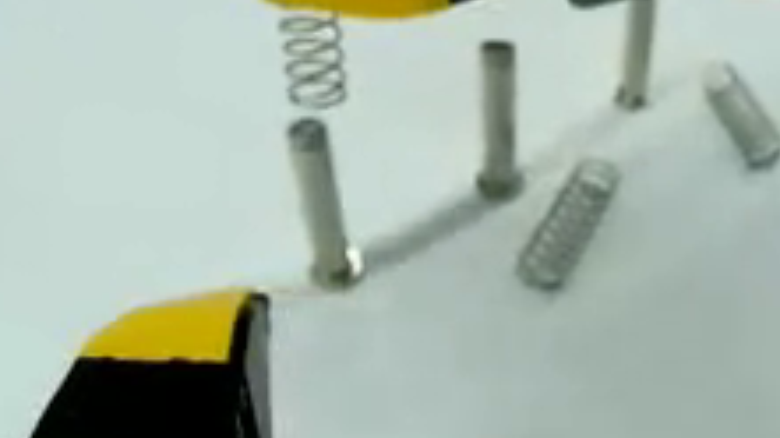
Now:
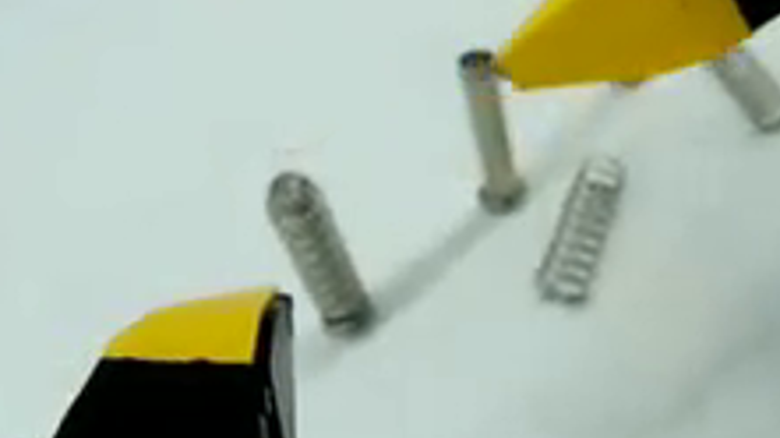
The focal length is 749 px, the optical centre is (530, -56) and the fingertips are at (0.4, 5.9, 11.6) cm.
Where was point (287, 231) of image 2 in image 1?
[298, 164]
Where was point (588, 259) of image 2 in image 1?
[571, 252]
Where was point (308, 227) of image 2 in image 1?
[316, 166]
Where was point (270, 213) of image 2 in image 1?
[287, 146]
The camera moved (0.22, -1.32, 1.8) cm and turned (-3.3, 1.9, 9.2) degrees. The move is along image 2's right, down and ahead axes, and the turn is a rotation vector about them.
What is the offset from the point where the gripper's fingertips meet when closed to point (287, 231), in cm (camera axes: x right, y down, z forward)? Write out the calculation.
In image 1: (298, 164)
Lens distortion: too large to triangulate
Estimated depth: about 17.2 cm
Right of the camera: about -6.1 cm
Down from the camera: about 7.2 cm
From the fingertips = (right, down, depth) - fingertips = (-6.1, 7.2, 17.2) - (0.4, 5.9, 11.6) = (-6.5, 1.3, 5.6) cm
Would closing now pinch that exact spot? no
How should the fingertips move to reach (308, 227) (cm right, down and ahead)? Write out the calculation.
In image 1: (316, 166)
Lens distortion: too large to triangulate
Estimated depth: about 17.4 cm
Right of the camera: about -5.6 cm
Down from the camera: about 7.2 cm
From the fingertips = (right, down, depth) - fingertips = (-5.6, 7.2, 17.4) - (0.4, 5.9, 11.6) = (-6.0, 1.3, 5.8) cm
Would closing now pinch that exact spot? no
